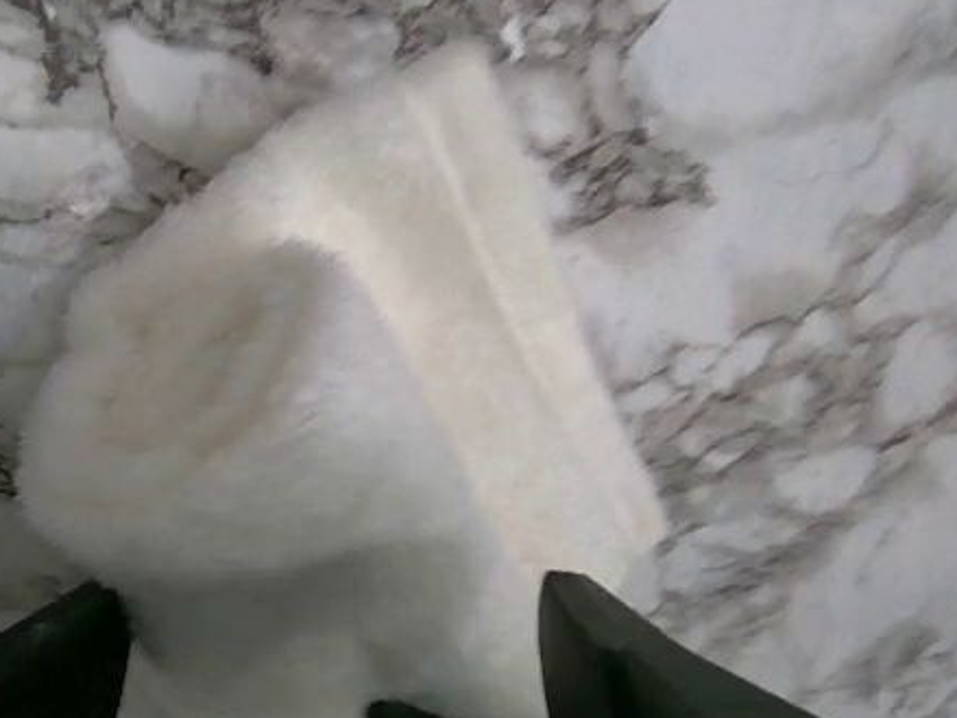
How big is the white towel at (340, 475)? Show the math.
True size ≈ 11.0 cm
Opposite edges: (212, 185), (444, 712)
Size in pixels = √((444 - 212)² + (712 - 185)²) = 576 px
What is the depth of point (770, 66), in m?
0.28
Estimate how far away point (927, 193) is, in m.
0.36
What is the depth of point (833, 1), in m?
0.29
